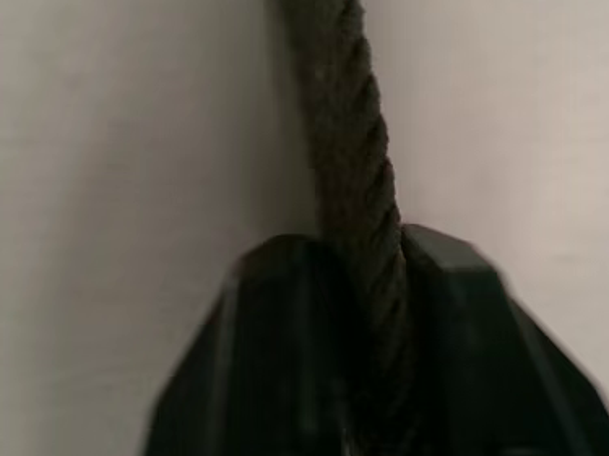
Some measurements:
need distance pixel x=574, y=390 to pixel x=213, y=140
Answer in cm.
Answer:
My estimate is 6 centimetres.
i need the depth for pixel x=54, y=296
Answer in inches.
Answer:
Around 4 inches.
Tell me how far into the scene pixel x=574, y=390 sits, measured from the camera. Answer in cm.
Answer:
About 7 centimetres from the camera.
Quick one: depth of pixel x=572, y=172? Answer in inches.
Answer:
It's 4 inches away.
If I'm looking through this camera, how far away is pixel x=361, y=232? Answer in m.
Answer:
I'd estimate 0.08 metres.
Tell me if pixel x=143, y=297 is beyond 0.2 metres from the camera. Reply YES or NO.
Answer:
NO
